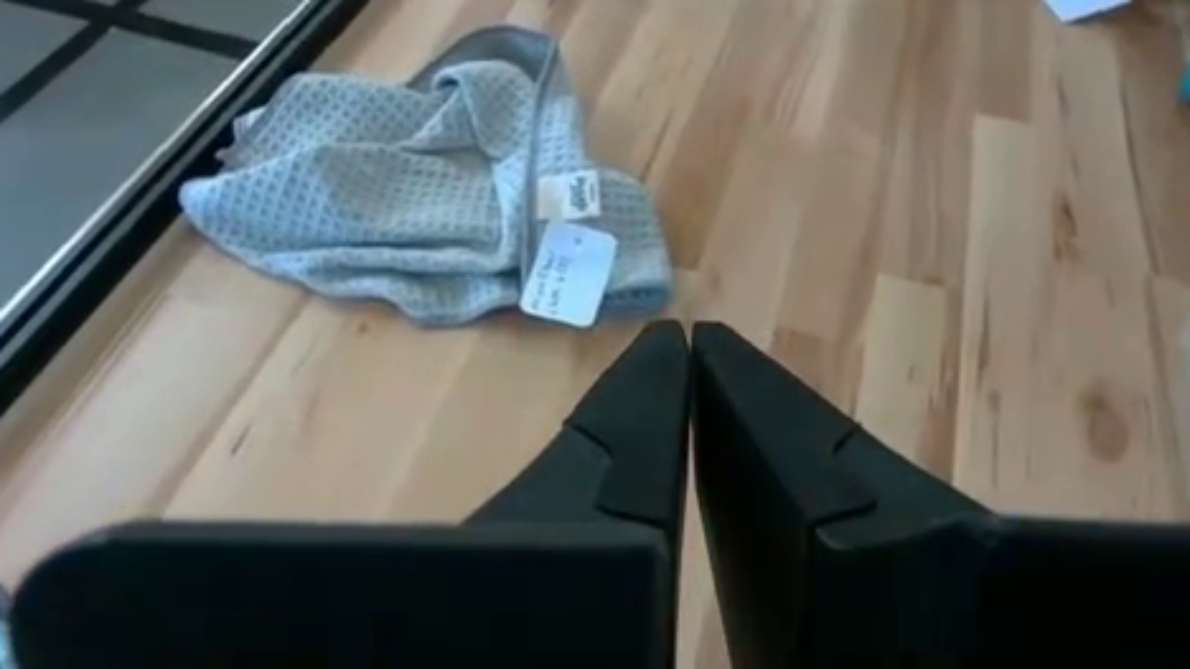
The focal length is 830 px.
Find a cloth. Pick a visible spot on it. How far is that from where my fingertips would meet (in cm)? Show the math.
Where the fingertips would meet: at (694, 365), depth ≈ 11.0 cm
Cloth: at (367, 199), depth ≈ 41.9 cm
Ahead = object depth - fingertip depth = 41.9 - 11.0 = 30.9 cm
Right of the fingertips ≈ -13.8 cm
Down from the fingertips ≈ -3.0 cm
Straight-line distance = √(ahead² + right² + down²) = √(30.9² + (-13.8)² + (-3.0)²) = 34.0 cm
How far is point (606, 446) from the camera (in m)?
0.069
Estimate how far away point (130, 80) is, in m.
1.846
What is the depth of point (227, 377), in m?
0.382
